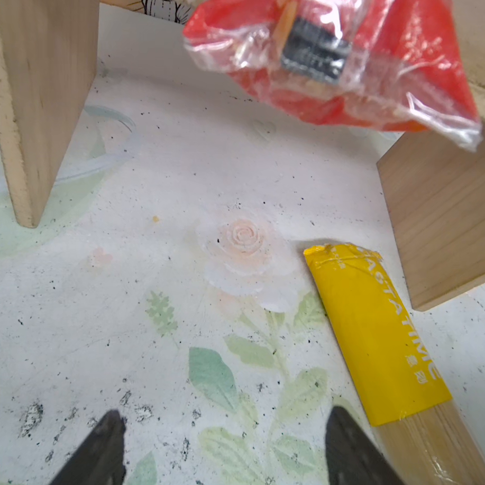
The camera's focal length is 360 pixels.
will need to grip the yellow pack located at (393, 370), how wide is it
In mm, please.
About 71 mm
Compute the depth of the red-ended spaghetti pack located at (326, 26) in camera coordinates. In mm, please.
About 88 mm
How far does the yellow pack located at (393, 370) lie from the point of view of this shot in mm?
About 301 mm
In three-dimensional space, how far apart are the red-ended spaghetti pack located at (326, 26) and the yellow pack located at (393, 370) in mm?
About 290 mm
